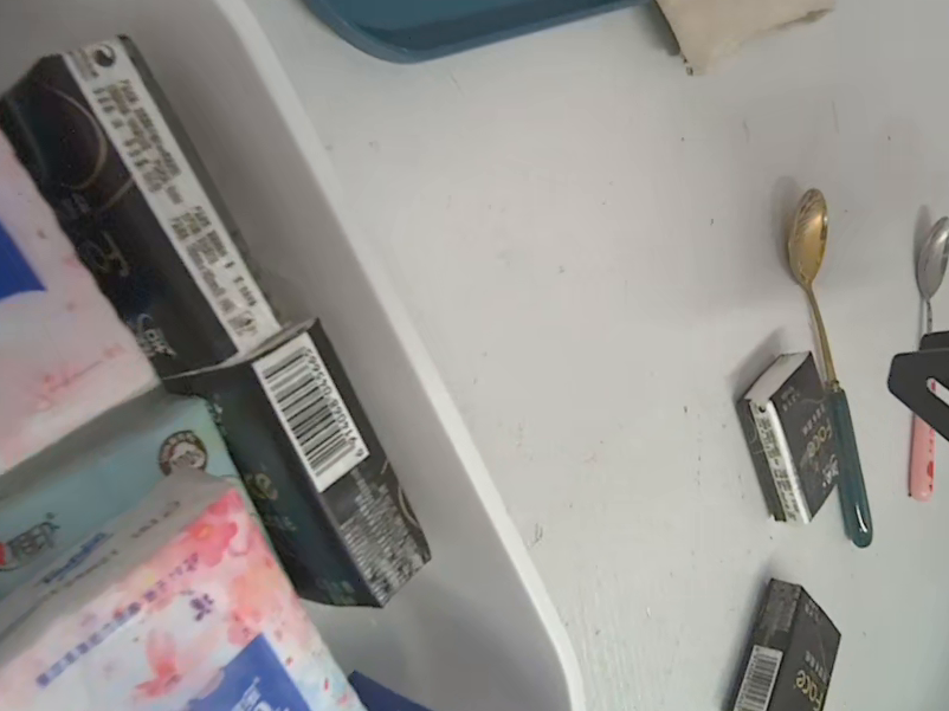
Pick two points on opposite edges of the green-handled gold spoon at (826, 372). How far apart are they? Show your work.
Actual size: about 17.1 cm
Opposite edges: (802, 199), (849, 537)
Size in the image = sqrt((849 - 802)^2 + (537 - 199)^2) = 341 px
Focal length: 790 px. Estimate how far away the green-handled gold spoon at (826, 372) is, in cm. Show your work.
Distance from the camera = focal length * actual size / size in the image = 790 * 17.1 / 341 = 39.6 cm
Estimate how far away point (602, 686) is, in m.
0.298
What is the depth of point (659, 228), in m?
0.342
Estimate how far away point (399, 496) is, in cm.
18.5
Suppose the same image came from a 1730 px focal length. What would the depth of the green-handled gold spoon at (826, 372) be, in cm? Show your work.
Distance from the camera = focal length * actual size / size in the image = 1730 * 17.1 / 341 = 86.8 cm
